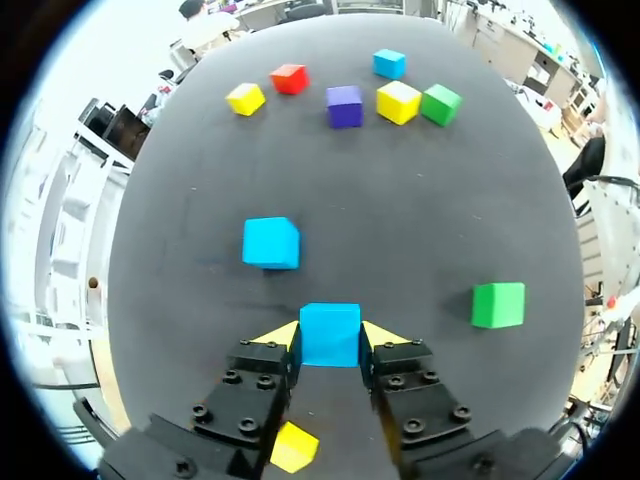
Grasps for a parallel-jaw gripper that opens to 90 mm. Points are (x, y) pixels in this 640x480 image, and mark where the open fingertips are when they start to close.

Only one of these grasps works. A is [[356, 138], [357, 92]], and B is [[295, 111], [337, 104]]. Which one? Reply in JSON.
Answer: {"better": "A", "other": "finger_hits_object"}

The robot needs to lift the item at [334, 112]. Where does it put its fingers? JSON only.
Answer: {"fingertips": [[319, 115], [371, 111]]}

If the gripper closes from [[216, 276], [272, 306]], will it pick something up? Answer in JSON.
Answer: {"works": false, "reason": "misses"}

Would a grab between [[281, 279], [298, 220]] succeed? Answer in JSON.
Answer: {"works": true}

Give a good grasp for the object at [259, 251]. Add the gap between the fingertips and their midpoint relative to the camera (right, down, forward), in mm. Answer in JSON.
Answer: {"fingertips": [[274, 203], [277, 297]], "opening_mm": 74, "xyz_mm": [-41, 2, 155]}

